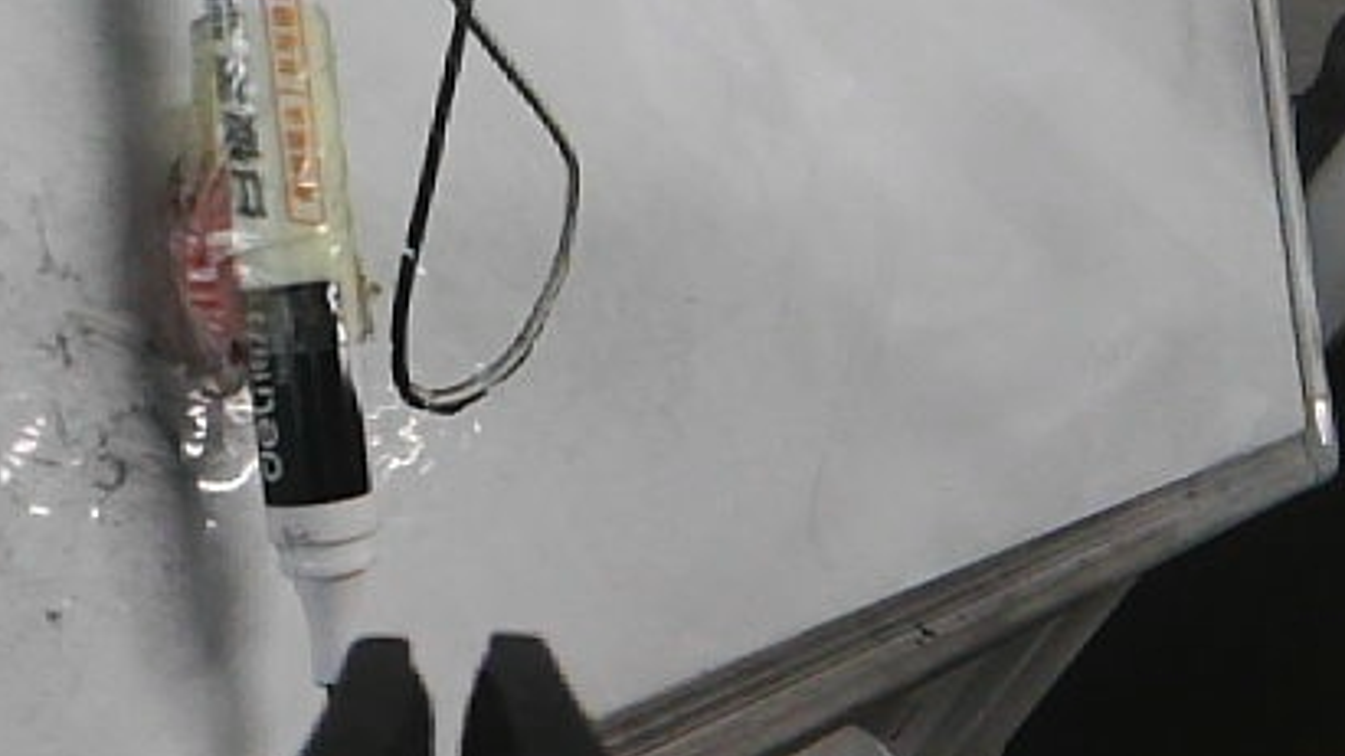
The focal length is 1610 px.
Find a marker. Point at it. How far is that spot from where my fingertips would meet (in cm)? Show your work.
Where the fingertips would meet: at (451, 753), depth ≈ 11.6 cm
Marker: at (263, 40), depth ≈ 20.1 cm
Forward = object depth - fingertip depth = 20.1 - 11.6 = 8.5 cm
Right of the fingertips ≈ -2.4 cm
Down from the fingertips ≈ -6.5 cm
Distance = √(forward² + right² + down²) = √(8.5² + (-2.4)² + (-6.5)²) = 11.0 cm
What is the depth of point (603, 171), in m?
0.29
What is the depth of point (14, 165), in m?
0.20
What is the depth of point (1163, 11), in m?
0.52
